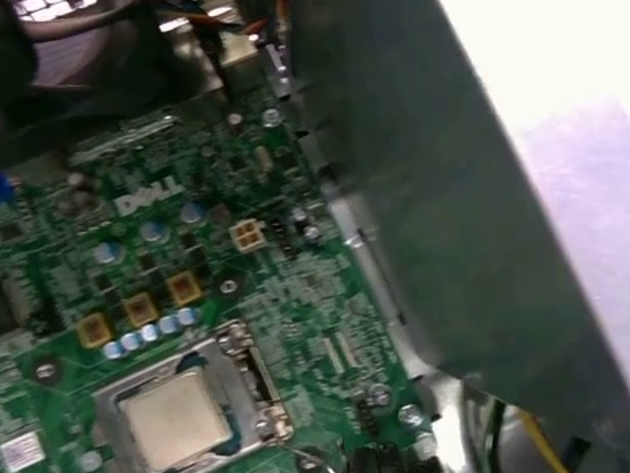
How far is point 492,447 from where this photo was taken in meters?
0.196

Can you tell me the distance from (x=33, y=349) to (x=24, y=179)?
66mm

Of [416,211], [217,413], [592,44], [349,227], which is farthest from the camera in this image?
[349,227]

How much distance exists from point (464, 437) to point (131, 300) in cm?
14.4

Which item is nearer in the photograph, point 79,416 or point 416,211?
point 416,211

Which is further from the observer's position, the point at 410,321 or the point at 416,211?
the point at 410,321

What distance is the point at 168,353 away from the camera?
0.204 m

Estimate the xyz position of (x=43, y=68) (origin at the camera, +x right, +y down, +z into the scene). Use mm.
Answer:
(-76, -47, 151)

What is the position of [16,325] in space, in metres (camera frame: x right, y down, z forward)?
(-0.112, 0.034, 0.203)

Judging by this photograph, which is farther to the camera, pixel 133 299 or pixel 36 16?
pixel 133 299

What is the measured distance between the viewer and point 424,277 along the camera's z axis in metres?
0.157

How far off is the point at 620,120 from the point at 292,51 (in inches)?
5.51

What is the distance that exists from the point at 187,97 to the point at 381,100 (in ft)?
0.305

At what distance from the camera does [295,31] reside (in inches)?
6.98

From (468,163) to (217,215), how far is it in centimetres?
13.4

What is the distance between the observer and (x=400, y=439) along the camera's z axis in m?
0.205

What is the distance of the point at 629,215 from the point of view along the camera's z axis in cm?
7.3

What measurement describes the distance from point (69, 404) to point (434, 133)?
17.6 cm

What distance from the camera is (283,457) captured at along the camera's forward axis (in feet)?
0.664

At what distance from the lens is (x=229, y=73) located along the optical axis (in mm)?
200

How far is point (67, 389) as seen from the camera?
0.666 ft

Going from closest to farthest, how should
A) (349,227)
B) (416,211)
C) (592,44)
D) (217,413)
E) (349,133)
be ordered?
(592,44) → (416,211) → (349,133) → (217,413) → (349,227)

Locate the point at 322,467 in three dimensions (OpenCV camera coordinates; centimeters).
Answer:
(0.3, 9.0, 20.3)
